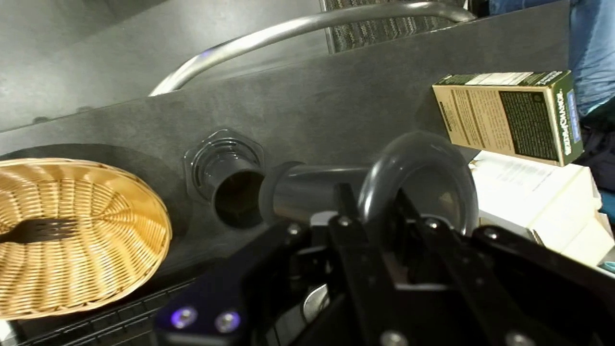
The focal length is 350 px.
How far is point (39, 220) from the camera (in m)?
0.363
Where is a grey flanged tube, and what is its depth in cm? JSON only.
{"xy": [319, 184], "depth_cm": 21.4}
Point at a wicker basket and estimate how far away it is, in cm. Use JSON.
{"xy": [120, 240], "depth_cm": 40.0}
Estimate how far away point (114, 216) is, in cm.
39.1
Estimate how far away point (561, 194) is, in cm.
44.4
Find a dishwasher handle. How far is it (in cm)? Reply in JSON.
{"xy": [269, 39], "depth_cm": 50.5}
